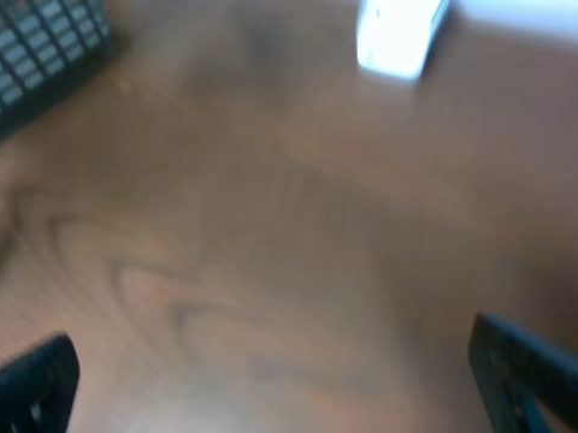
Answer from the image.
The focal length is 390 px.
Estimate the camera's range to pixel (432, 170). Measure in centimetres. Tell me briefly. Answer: The distance between the lens and pixel (432, 170) is 43.6 centimetres.
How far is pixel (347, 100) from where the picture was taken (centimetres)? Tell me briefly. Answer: From where the picture was taken, pixel (347, 100) is about 50.6 centimetres away.
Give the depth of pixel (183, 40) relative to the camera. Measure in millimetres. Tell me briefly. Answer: The camera is separated from pixel (183, 40) by 615 millimetres.
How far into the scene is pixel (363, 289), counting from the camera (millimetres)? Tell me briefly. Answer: From where the picture was taken, pixel (363, 289) is about 373 millimetres away.
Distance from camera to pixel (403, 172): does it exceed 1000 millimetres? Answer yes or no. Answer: No.
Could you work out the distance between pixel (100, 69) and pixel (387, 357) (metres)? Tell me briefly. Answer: Measured in 3D, the distance from pixel (100, 69) to pixel (387, 357) is 0.585 metres.
